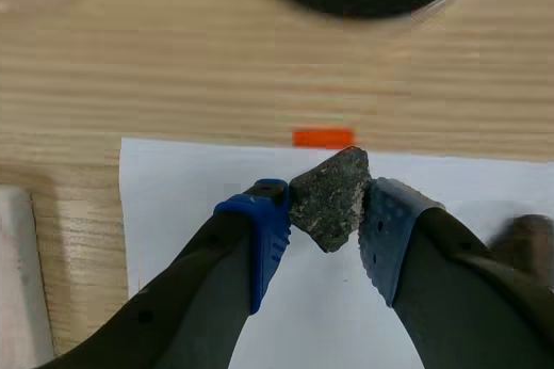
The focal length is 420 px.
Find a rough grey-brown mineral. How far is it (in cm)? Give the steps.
Pixel: (329, 199)
Edge pixels: (301, 231), (367, 155)
Size in the image = sqrt((367 - 301)^2 + (231 - 155)^2) = 101 px
Physical size: about 3.3 cm
Distance from the camera = focal length * physical size / size in the image = 420 * 3.3 / 101 = 13.7 cm
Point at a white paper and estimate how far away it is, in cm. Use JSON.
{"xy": [284, 355], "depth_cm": 16.1}
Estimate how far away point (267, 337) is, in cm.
15.9
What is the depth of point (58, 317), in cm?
16.3
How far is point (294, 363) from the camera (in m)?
0.161
